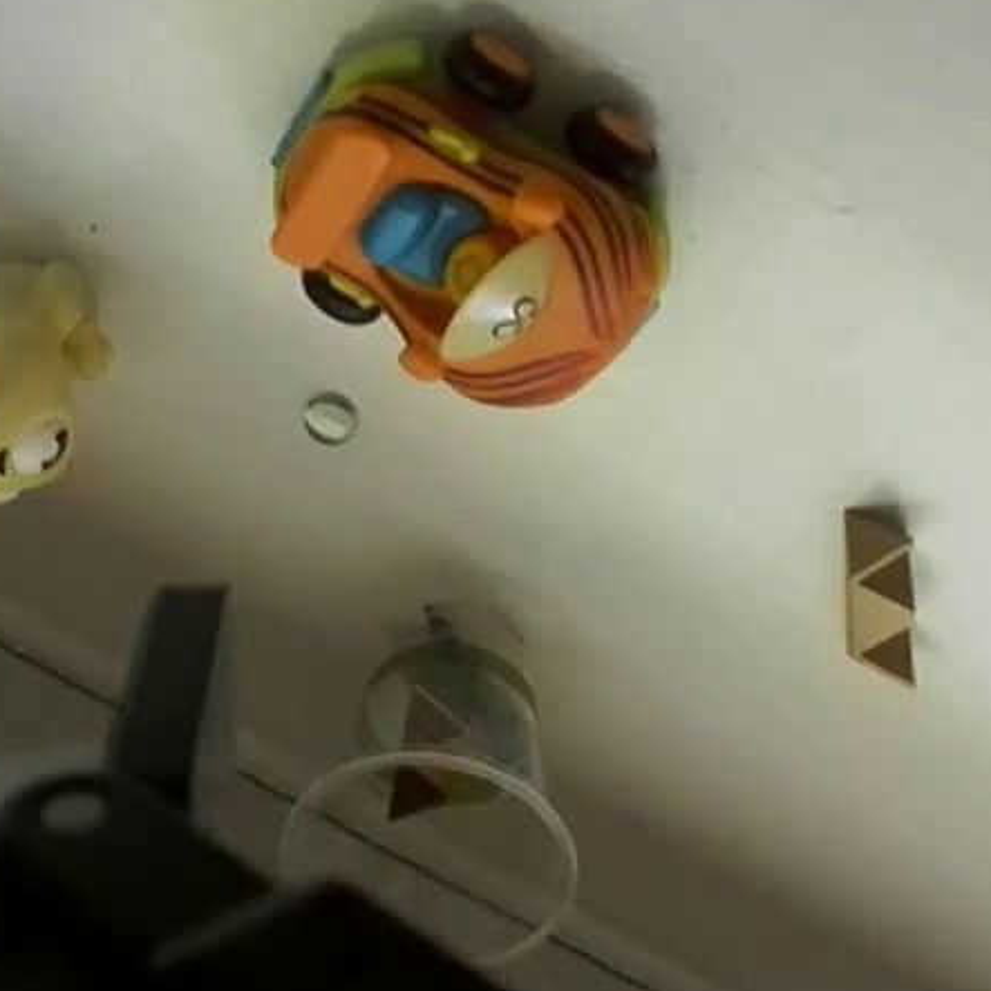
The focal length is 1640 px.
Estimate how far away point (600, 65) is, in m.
0.488
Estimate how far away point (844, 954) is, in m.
0.675
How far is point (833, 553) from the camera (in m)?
0.569
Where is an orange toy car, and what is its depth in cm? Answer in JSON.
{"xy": [466, 233], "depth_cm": 46.9}
